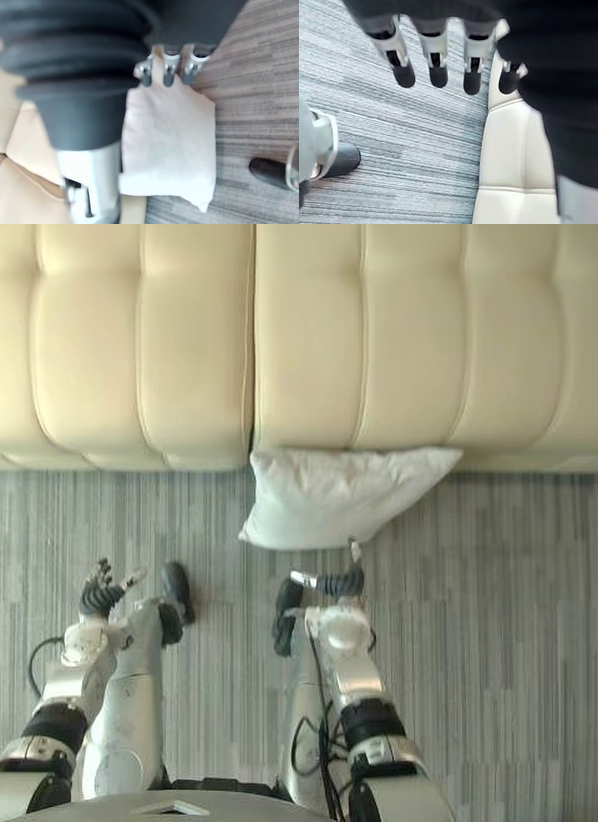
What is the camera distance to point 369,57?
22.01 inches

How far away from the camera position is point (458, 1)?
6.5 centimetres

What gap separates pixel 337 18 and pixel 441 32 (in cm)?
50.7

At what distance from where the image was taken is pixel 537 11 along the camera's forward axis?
4.5 cm

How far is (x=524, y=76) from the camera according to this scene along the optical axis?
59 millimetres

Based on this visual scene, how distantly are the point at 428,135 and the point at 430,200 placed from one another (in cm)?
15.8

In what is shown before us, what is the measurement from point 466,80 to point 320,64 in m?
0.432

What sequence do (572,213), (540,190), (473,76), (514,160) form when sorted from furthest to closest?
(514,160), (540,190), (473,76), (572,213)

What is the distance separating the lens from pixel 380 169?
0.514 metres

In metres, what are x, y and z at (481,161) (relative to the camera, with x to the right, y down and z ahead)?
(0.080, 0.121, 0.550)

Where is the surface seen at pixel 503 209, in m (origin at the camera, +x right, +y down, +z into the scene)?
(0.107, 0.189, 0.426)

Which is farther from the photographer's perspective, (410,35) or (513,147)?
(410,35)

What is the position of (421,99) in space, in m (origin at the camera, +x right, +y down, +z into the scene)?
(-0.067, -0.031, 0.594)

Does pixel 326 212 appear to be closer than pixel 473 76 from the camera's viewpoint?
No

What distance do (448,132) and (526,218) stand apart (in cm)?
30.0

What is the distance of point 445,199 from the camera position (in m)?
0.561

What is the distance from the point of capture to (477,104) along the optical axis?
669 mm

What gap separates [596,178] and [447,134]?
55.1 cm

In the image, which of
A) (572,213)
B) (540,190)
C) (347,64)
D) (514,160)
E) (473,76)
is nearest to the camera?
(572,213)

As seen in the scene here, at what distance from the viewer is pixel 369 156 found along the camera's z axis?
510 mm

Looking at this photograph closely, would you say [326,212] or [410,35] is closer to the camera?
[326,212]

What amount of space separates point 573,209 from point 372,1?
0.089 meters

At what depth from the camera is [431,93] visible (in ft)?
2.002
